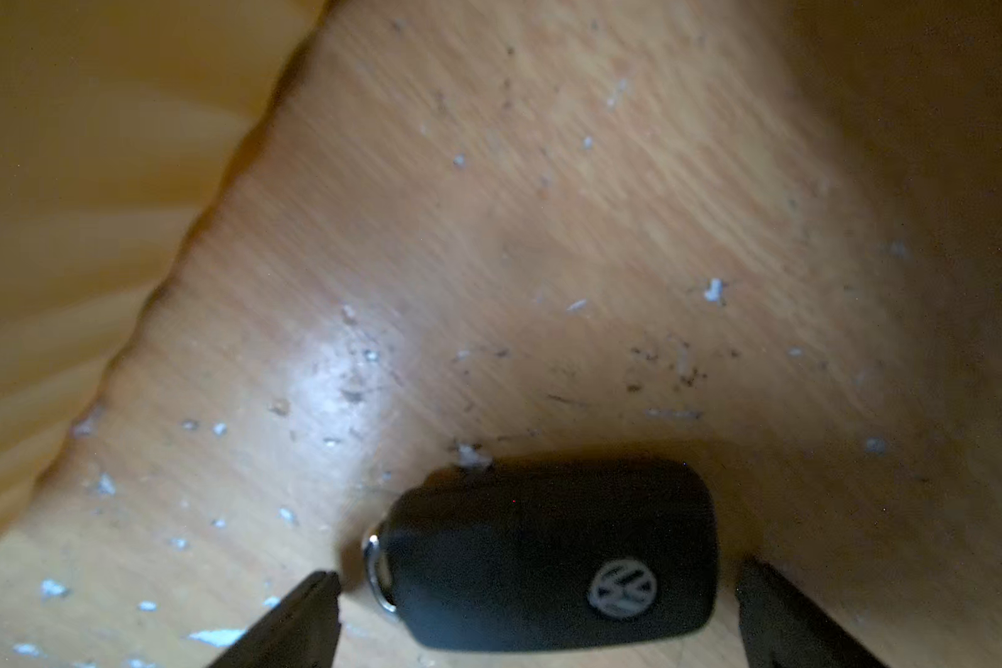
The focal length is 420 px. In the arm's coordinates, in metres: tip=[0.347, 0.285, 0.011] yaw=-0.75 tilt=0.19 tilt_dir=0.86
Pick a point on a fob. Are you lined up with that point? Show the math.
Fob: at (552, 556)
Going straight down, the gripper lands at: (531, 590)
Offset right in the image ≈ 0.004 m
Offset up in the image ≈ 0.021 m
Image right, in the arm's axes = (cos(yaw), sin(yaw)) = (cos(-0.75), sin(-0.75)) = (0.732, -0.682)
Image up, in the arm's axes = (-sin(yaw), cos(yaw)) = (0.682, 0.732)
Move = offset right × image right + offset up × image up = 0.004 × (0.732, -0.682) + 0.021 × (0.682, 0.732) = (0.017, 0.013) m
Target = tip + move = (0.347, 0.285) + (0.017, 0.013) = (0.364, 0.298) m
Distance to move = √(0.017² + 0.013²) = 0.021 m
Lined up (within 0.02 m)? 0.021 ≥ 0.02, so no
